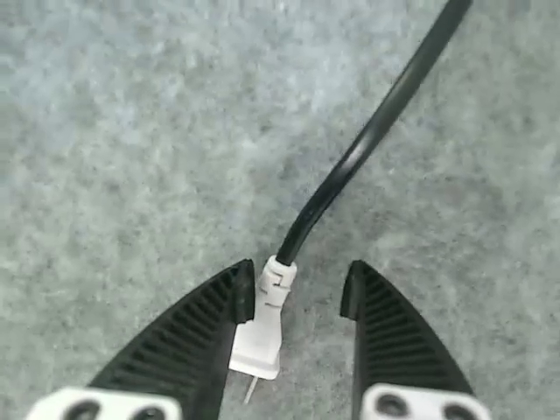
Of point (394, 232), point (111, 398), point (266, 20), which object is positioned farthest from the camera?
point (394, 232)

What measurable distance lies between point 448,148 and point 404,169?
0.016 metres

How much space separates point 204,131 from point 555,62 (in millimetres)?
115

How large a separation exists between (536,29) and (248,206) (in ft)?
0.353

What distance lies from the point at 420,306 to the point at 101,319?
11.4 centimetres

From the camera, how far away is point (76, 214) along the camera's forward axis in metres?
0.124

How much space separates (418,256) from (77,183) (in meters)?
0.116

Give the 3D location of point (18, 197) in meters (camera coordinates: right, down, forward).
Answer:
(-0.078, -0.003, 0.120)

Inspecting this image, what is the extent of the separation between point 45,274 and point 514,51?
0.543 feet

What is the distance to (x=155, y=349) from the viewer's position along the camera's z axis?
90mm

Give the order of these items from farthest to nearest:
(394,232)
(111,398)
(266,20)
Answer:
(394,232)
(266,20)
(111,398)

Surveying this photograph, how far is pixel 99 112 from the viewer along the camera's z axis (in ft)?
0.381

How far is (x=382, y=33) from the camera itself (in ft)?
0.393

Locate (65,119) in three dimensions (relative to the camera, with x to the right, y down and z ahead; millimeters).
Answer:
(-61, -25, 116)

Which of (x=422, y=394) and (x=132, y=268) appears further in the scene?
(x=132, y=268)

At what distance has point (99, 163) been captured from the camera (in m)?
0.120

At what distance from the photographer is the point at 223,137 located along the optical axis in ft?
0.401

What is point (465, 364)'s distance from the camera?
0.158m

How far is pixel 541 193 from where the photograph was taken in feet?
0.464

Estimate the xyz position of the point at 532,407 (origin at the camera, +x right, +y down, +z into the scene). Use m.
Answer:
(0.110, 0.087, 0.169)

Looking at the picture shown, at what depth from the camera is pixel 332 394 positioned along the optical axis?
154mm

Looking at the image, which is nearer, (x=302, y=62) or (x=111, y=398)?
(x=111, y=398)

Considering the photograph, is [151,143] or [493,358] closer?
[151,143]
